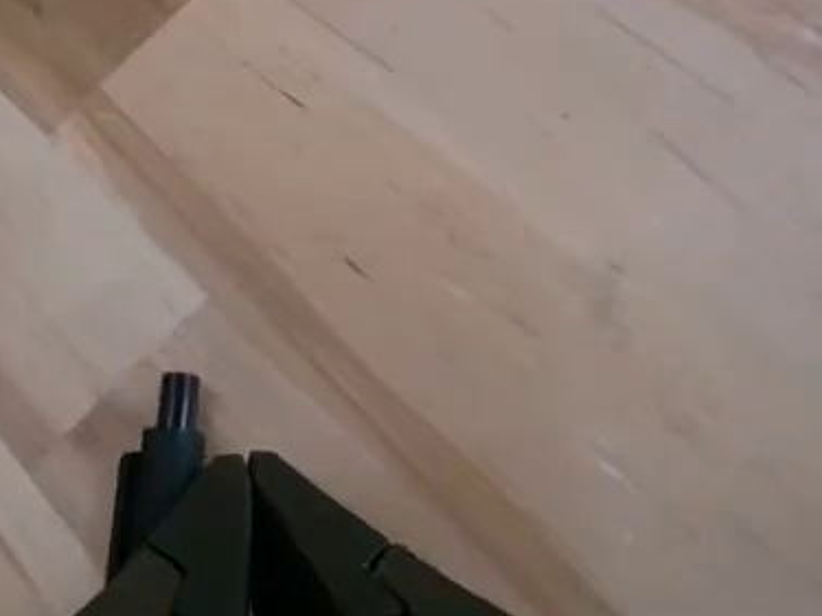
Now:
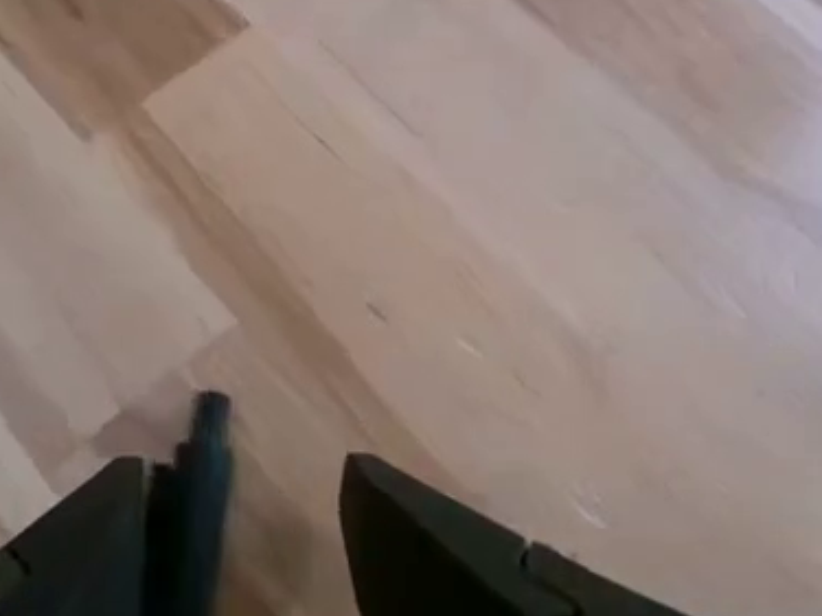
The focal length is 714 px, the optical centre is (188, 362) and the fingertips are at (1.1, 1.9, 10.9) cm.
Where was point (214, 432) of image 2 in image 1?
[180, 415]
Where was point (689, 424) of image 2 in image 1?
[719, 348]
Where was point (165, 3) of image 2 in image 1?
out of view
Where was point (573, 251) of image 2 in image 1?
[571, 168]
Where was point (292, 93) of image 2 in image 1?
[251, 47]
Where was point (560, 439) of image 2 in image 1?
[567, 384]
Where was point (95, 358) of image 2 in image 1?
[69, 351]
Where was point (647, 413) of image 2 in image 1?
[668, 341]
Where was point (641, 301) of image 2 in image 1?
[654, 213]
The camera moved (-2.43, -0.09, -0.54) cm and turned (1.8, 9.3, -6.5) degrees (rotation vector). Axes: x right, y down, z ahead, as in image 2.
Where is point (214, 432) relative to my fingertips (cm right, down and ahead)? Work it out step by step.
Match in image 1: (180, 415)
Lens distortion: small
Without the rotation = (180, 415) rotated by (-1.8, -9.3, 6.5) degrees = (55, 431)
Disparity in x = 55 − 214 = -159 px
Pixels from centre = 55 − 188 = -133 px
Depth = (focal length × move right − pixels from centre × move ahead) ÷ disparity = (714 × (-2.43) − (-133) × (-0.54)) ÷ (-159) = (-1735.02 − 71.82) ÷ (-159) = -1806.84 ÷ (-159) = 11.4 cm
Right of the camera = (x − centre x) × depth ÷ focal length = (214 − 188) × 11.4 ÷ 714 = 0.4 cm
Down from the camera = (y − centre y) × depth ÷ focal length = (432 − 362) × 11.4 ÷ 714 = 1.1 cm
From the fingertips = (right, down, depth) − fingertips = (0.4, 1.1, 11.4) − (1.1, 1.9, 10.9) = (-0.7, -0.8, 0.5) cm
Between the fingers? maybe
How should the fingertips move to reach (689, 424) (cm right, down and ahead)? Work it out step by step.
Match in image 1: (719, 348)
Lens distortion: small
Without the rotation = (719, 348) rotated by (-1.8, -9.3, 6.5) degrees = (555, 419)
Disparity in x = 555 − 689 = -134 px
Pixels from centre = 555 − 188 = 367 px
Depth = (focal length × move right − pixels from centre × move ahead) ÷ disparity = (714 × (-2.43) − 367 × (-0.54)) ÷ (-134) = (-1735.02 − (-198.18)) ÷ (-134) = -1536.84 ÷ (-134) = 11.5 cm
Right of the camera = (x − centre x) × depth ÷ focal length = (689 − 188) × 11.5 ÷ 714 = 8.1 cm
Down from the camera = (y − centre y) × depth ÷ focal length = (424 − 362) × 11.5 ÷ 714 = 1.0 cm
From the fingertips = (right, down, depth) − fingertips = (8.1, 1.0, 11.5) − (1.1, 1.9, 10.9) = (7.0, -0.9, 0.6) cm
Between the fingers? no
